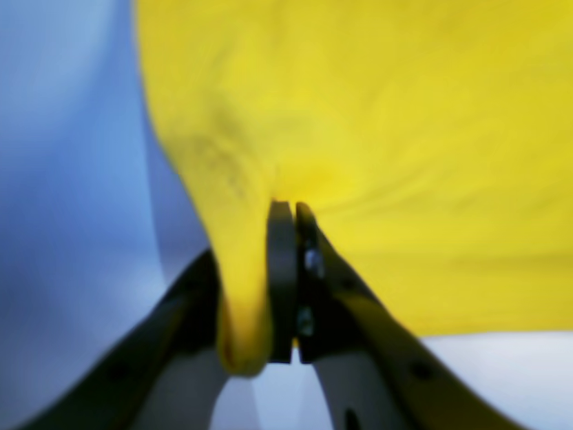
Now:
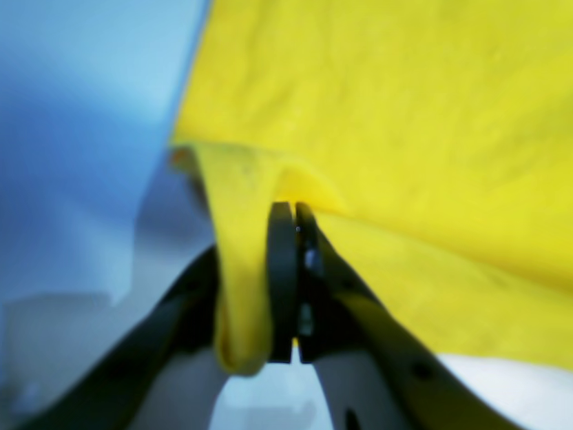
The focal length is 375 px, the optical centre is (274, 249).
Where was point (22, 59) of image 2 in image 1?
out of view
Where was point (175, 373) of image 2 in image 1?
on the gripper
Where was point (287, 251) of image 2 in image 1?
on the gripper
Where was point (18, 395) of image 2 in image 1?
out of view
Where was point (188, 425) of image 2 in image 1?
on the gripper
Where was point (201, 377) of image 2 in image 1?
on the gripper
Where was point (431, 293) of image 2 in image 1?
hidden
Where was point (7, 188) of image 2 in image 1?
out of view
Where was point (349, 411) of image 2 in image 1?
on the gripper
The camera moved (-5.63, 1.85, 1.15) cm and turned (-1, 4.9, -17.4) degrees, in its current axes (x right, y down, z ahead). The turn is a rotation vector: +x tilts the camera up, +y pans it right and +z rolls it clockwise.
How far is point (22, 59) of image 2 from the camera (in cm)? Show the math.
In image 1: out of view, so can't triangulate
Depth: about 18.0 cm
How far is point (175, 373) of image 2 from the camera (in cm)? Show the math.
In image 1: it moves with the camera, so can't triangulate
Depth: about 6.8 cm
